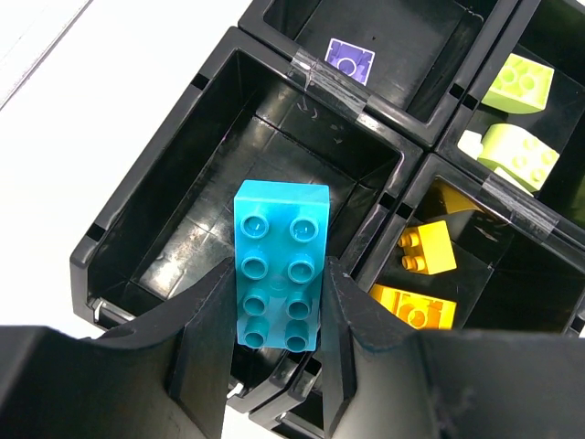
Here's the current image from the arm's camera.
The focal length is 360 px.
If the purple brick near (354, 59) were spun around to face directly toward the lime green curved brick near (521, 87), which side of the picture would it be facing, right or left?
right
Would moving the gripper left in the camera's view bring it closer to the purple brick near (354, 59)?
no
